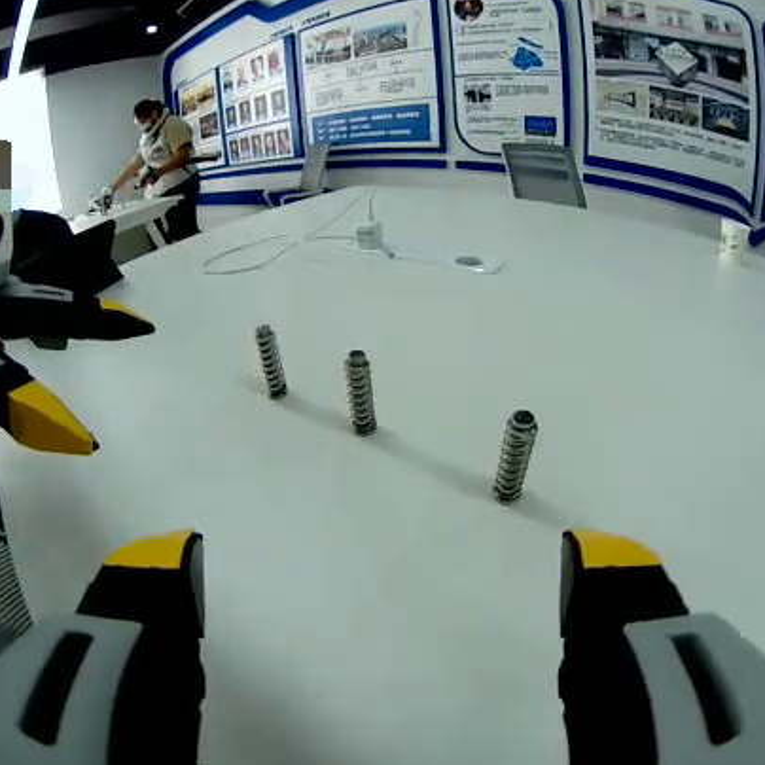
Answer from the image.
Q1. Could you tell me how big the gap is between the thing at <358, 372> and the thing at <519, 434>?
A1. 9 centimetres

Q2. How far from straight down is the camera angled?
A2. 55 degrees

